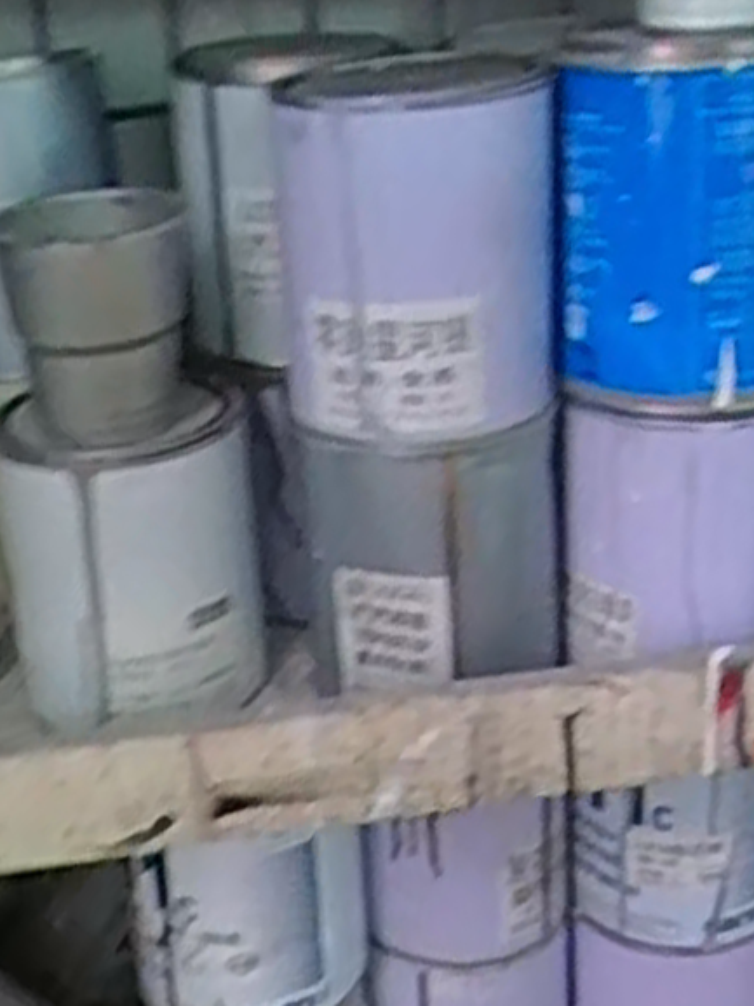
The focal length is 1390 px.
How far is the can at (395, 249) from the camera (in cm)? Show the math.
Edges: (411, 54), (411, 445)
Physical span ≈ 15.1 cm
Span in pixels = 445 - 54 = 391 px
Distance from the camera = focal length * physical span / span in pixels = 1390 * 15.1 / 391 = 53.7 cm
